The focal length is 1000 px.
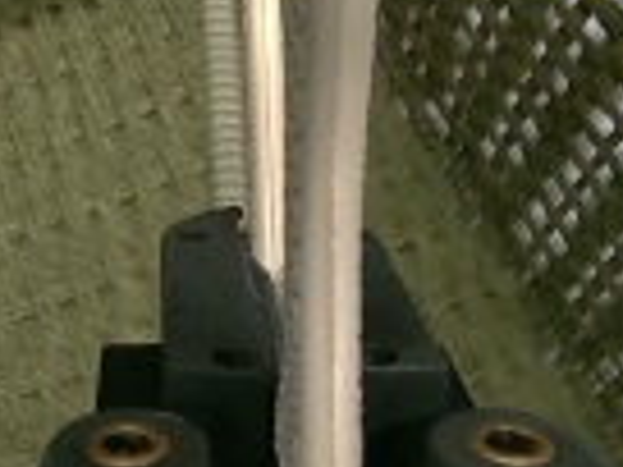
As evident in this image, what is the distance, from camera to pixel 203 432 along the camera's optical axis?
0.281ft

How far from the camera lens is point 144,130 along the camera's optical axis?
0.33 metres

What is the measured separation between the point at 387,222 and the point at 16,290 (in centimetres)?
11.7

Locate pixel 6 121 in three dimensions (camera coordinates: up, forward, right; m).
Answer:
(0.037, 0.320, -0.100)

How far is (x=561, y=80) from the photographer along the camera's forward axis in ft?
0.85

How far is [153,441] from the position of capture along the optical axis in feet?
0.25

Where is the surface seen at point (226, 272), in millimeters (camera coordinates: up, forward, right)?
(-4, 112, -10)

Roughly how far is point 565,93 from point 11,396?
0.565 ft

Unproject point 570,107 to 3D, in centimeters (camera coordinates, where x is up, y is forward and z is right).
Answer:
(3.1, 25.9, 6.4)

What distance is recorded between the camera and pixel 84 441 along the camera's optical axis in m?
0.08

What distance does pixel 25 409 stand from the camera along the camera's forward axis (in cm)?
28.0

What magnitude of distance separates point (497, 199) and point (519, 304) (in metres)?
0.03

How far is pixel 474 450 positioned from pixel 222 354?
0.082 ft

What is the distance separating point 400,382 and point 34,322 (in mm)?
224

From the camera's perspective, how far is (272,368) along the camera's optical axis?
8.8 cm

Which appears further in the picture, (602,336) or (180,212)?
(180,212)

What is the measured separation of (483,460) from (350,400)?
0.040ft

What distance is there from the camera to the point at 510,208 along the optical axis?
11.90 inches

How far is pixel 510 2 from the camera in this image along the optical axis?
0.27 m

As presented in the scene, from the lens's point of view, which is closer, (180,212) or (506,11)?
(506,11)
